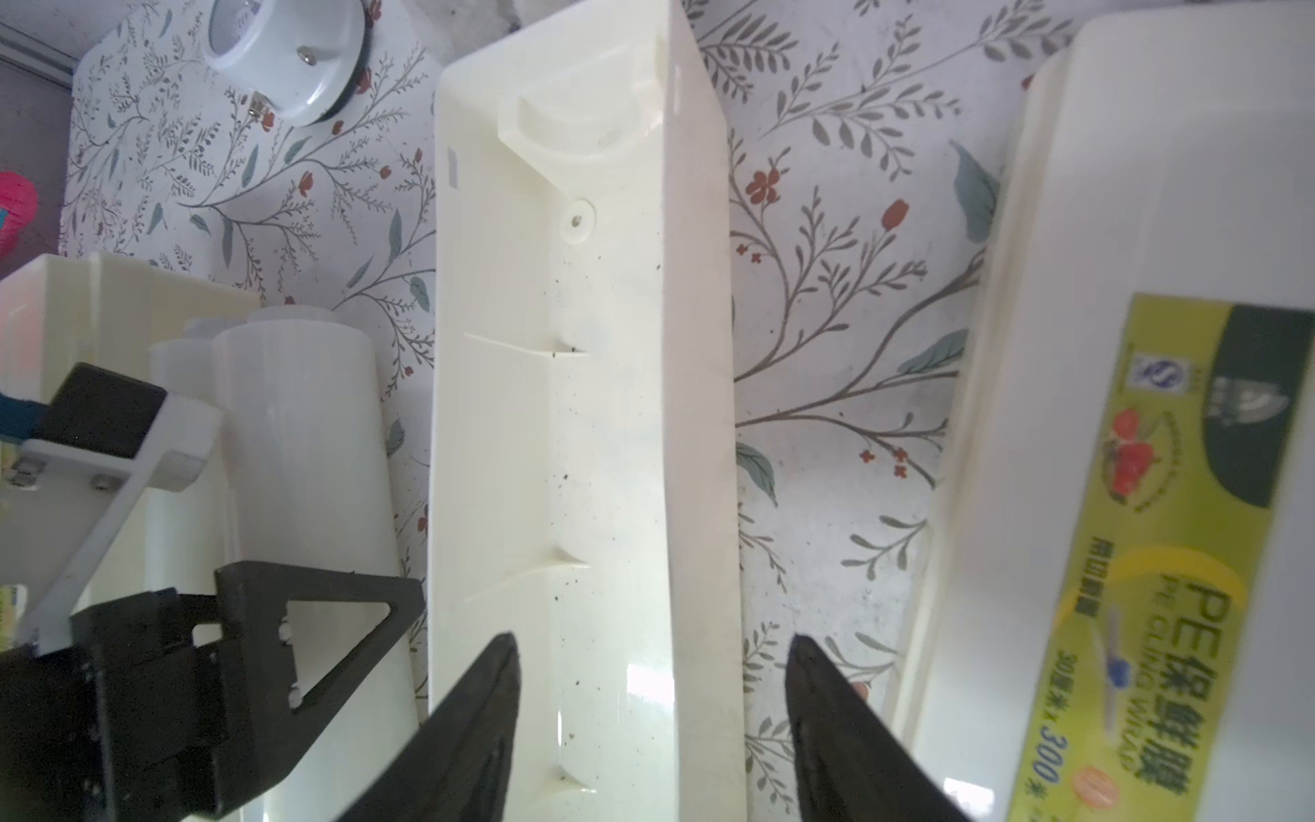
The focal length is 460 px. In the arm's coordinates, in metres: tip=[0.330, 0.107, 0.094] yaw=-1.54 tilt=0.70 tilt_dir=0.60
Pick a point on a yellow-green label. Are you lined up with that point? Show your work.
Yellow-green label: pixel (1175, 518)
Spot straight below the gripper: (736, 586)
Gap right in the picture ≈ 0.103 m
Gap up in the picture ≈ 0.028 m
Picture right, in the arm's axes = (cos(yaw), sin(yaw)) = (cos(-1.54), sin(-1.54)) = (0.031, -1.000)
Picture up, in the arm's axes = (-sin(yaw), cos(yaw)) = (1.000, 0.031)
Move = gap right × picture right + gap up × picture up = 0.103 × (0.031, -1.000) + 0.028 × (1.000, 0.031) = (0.031, -0.102) m
Target = tip + move = (0.330, 0.107) + (0.031, -0.102) = (0.361, 0.005) m
Distance to move = √(0.031² + (-0.102)²) = 0.107 m
Lined up (within 0.02 m)? 0.107 ≥ 0.02, so no
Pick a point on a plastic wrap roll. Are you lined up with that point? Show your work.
Plastic wrap roll: pixel (294, 369)
Spot straight below the gripper: (736, 586)
Gap right in the picture ≈ -0.198 m
Gap up in the picture ≈ 0.077 m
Picture right, in the arm's axes = (cos(yaw), sin(yaw)) = (cos(-1.54), sin(-1.54)) = (0.031, -1.000)
Picture up, in the arm's axes = (-sin(yaw), cos(yaw)) = (1.000, 0.031)
Move = gap right × picture right + gap up × picture up = -0.198 × (0.031, -1.000) + 0.077 × (1.000, 0.031) = (0.071, 0.200) m
Target = tip + move = (0.330, 0.107) + (0.071, 0.200) = (0.401, 0.307) m
Distance to move = √(0.071² + 0.200²) = 0.212 m
Lined up (within 0.02 m)? 0.212 ≥ 0.02, so no
